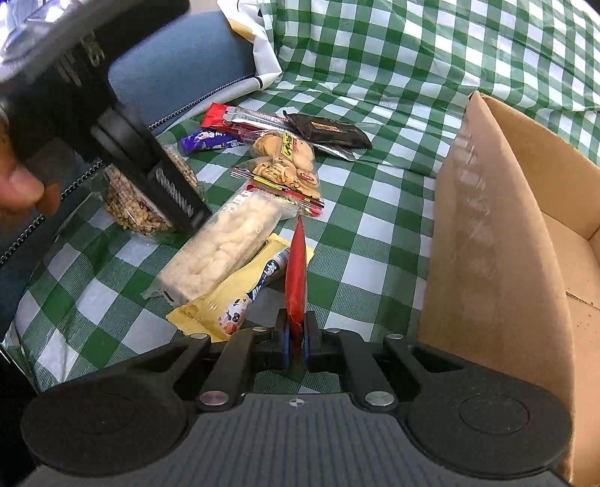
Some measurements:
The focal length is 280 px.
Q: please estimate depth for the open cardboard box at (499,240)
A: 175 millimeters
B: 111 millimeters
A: B
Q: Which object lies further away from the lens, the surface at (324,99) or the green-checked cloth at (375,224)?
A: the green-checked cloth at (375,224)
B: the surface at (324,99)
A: B
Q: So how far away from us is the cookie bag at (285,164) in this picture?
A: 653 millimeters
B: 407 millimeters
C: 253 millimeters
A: C
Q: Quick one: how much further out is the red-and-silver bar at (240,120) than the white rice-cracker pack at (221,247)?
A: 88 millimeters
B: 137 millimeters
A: A
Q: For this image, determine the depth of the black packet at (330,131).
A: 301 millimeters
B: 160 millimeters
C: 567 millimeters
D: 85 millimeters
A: A
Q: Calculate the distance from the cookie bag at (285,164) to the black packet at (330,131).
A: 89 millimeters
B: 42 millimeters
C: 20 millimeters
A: A
